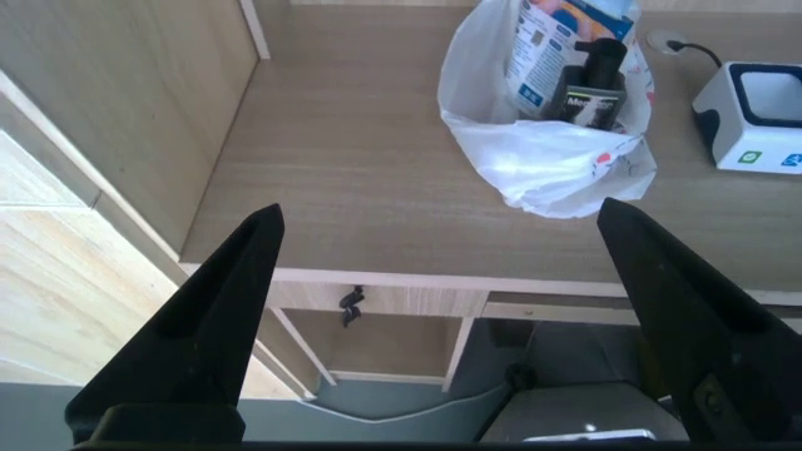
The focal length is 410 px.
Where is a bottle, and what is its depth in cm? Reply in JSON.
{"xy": [589, 98], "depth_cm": 40.7}
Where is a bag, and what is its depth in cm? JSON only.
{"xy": [558, 164], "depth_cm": 38.9}
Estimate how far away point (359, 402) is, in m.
1.018
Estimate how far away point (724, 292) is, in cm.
8.9
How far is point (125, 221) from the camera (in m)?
0.341
